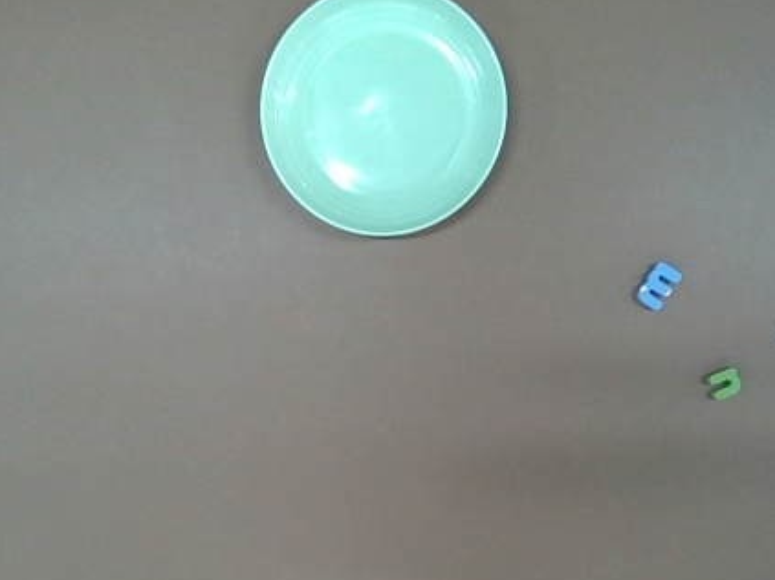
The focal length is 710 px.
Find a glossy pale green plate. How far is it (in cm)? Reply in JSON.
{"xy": [383, 97], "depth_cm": 59.0}
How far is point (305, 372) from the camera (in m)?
0.629
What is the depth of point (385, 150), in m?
0.596
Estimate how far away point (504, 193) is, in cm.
60.1
